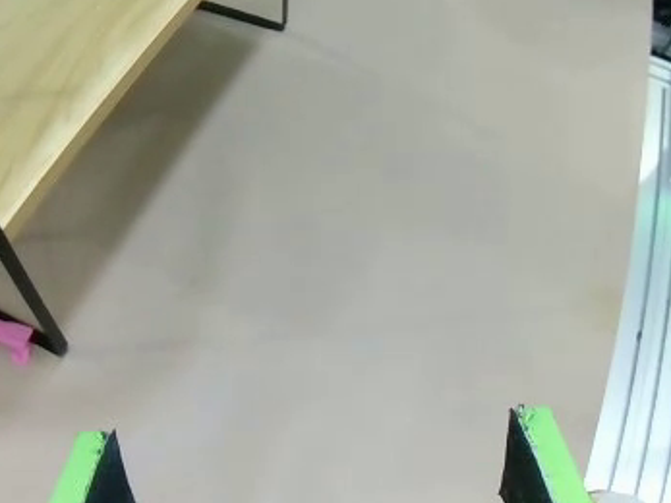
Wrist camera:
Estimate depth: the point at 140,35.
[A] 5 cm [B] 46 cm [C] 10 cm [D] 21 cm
[B]
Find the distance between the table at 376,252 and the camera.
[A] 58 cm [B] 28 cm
[A]
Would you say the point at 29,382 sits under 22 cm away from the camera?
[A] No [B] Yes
[A]
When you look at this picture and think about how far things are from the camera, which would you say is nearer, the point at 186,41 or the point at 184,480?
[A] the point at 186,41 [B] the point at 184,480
[B]
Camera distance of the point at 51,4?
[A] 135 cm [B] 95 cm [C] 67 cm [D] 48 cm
[D]
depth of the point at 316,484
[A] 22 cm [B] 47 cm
[B]
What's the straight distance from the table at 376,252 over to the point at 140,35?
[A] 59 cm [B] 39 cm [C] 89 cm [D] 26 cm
[D]
